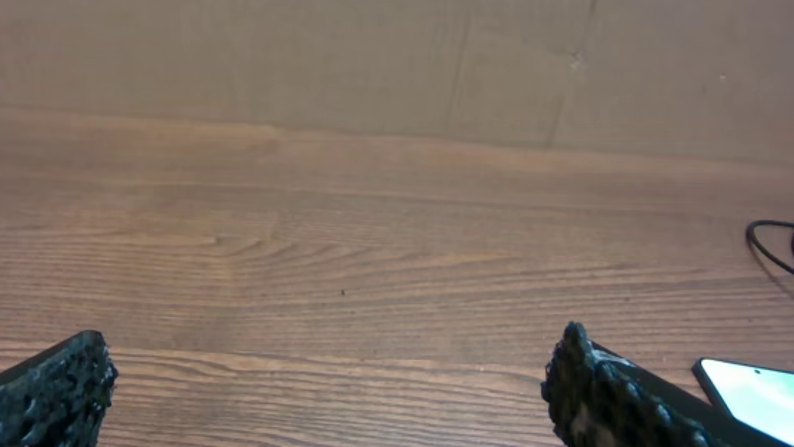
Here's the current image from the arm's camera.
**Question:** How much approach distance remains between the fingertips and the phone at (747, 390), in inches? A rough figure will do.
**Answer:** approx. 5 in

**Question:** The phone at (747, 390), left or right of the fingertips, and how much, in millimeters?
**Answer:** 263 mm to the right

